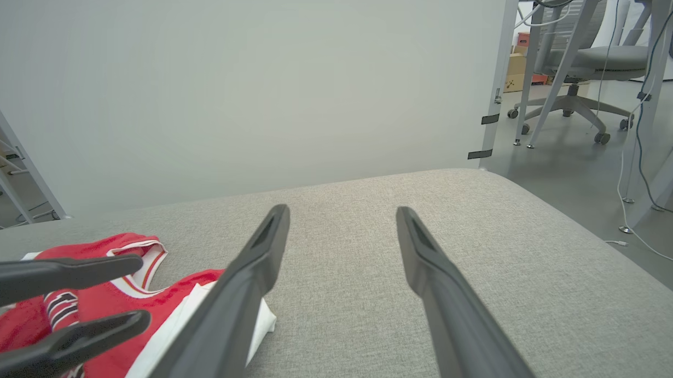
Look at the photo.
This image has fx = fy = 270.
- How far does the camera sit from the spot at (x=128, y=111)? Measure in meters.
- 0.609 m
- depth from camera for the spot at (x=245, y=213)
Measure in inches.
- 15.9 in
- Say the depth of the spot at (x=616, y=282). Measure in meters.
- 0.244 m
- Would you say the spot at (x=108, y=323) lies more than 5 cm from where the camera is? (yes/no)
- yes
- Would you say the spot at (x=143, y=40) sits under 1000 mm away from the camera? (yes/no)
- yes
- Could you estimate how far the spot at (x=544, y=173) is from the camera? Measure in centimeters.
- 133.1 cm
